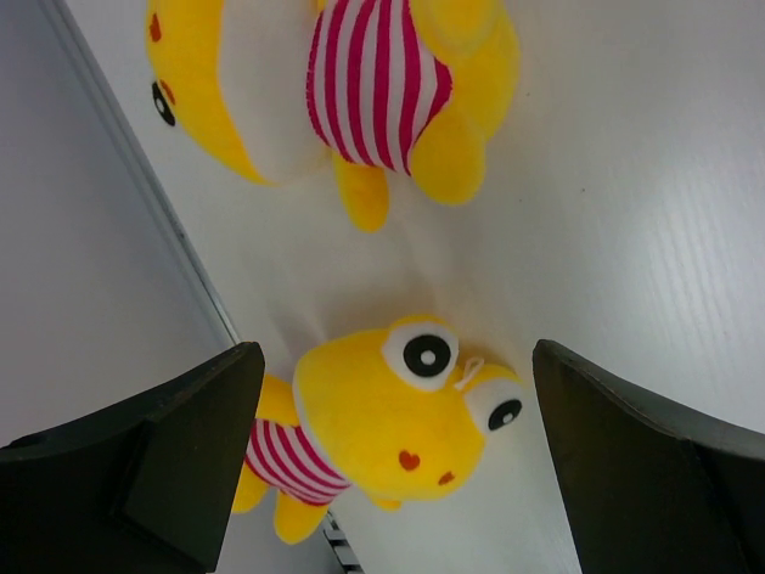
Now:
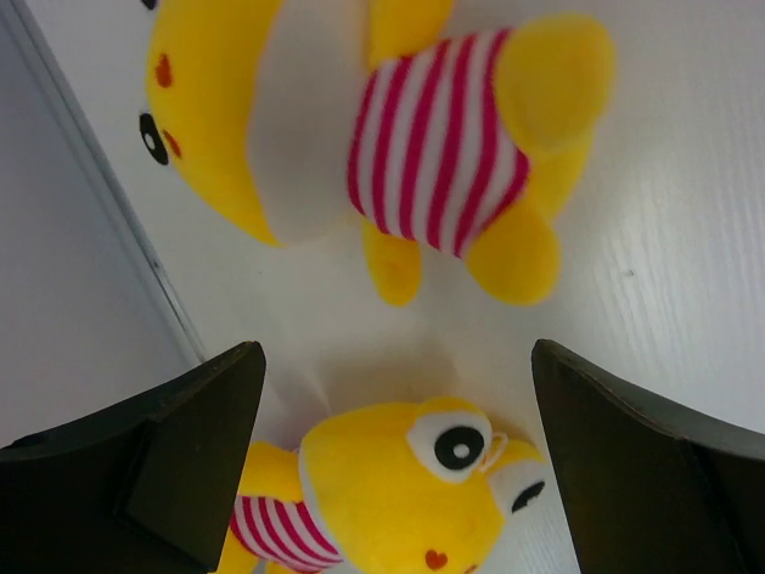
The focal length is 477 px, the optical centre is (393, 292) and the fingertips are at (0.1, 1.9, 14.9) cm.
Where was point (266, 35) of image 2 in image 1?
out of view
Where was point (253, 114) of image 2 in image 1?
[222, 53]
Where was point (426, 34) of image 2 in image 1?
out of view
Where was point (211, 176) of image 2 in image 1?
[198, 117]
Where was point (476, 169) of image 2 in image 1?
[404, 83]
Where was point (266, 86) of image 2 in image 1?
[231, 28]
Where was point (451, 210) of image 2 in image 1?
[393, 126]
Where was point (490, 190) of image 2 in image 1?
[420, 102]
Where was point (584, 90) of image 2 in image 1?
out of view
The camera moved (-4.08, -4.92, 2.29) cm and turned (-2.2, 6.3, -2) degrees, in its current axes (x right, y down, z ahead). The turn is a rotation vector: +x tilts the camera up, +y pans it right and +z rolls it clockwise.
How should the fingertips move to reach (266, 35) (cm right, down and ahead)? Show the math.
Same point in image 1: out of view, so can't triangulate
Depth by eye ≈ 15.1 cm
Right of the camera ≈ -4.1 cm
Down from the camera ≈ -8.3 cm
Offset = (right, down, depth) − fingertips = (-4.1, -8.3, 15.1) − (0.1, 1.9, 14.9) = (-4.2, -10.2, 0.2) cm
Is that point where the fingertips would close? no
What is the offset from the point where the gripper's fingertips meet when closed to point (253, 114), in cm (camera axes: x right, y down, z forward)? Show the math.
Same point in image 1: (222, 53)
Lens distortion: small
With the camera's turn undone = (222, 53) rotated by (2.2, -6.3, 2) degrees = (165, 10)
Parallax in y = 10 − 114 = -104 px
Pixels from centre = 10 − 292 = -282 px
Depth = (focal length × move down − pixels from centre × move ahead) ÷ parallax = (477 × (-4.92) − (-282) × 2.29) ÷ (-104) = (-2346.84 − (-645.78)) ÷ (-104) = -1701.06 ÷ (-104) = 16.4 cm
Right of the camera = (x − centre x) × depth ÷ focal length = (253 − 393) × 16.4 ÷ 477 = -4.8 cm
Down from the camera = (y − centre y) × depth ÷ focal length = (114 − 292) × 16.4 ÷ 477 = -6.1 cm
Offset = (right, down, depth) − fingertips = (-4.8, -6.1, 16.4) − (0.1, 1.9, 14.9) = (-4.9, -8.0, 1.5) cm
Is that point where the fingertips would close? no
